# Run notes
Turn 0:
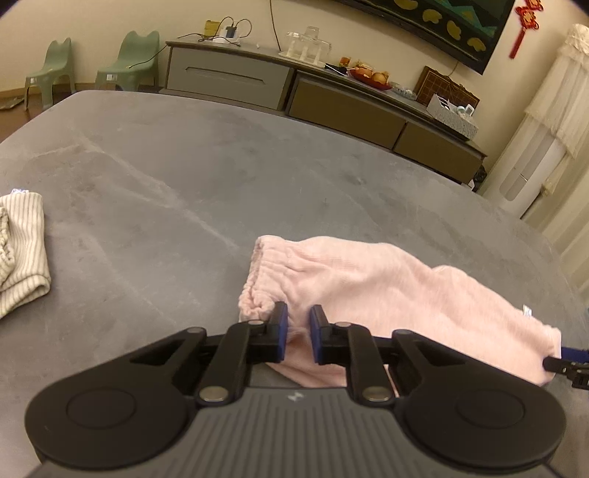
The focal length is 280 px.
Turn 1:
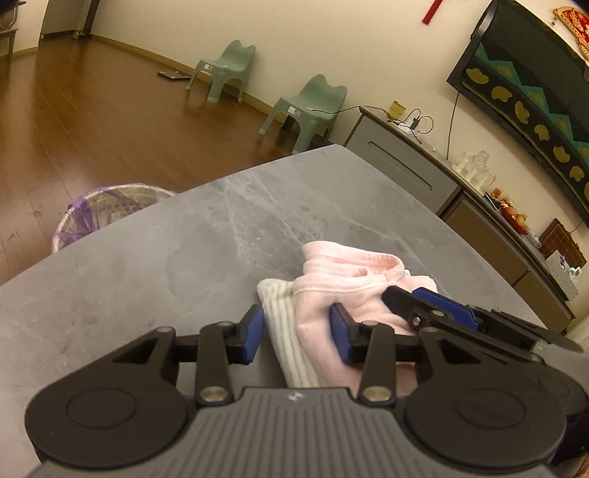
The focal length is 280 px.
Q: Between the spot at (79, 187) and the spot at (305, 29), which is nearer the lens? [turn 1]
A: spot at (79, 187)
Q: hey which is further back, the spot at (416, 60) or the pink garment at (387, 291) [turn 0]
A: spot at (416, 60)
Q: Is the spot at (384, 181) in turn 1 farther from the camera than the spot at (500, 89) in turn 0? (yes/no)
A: no
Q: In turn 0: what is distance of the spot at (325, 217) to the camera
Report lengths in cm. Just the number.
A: 25.3
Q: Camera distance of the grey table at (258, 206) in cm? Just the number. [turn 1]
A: 24.5
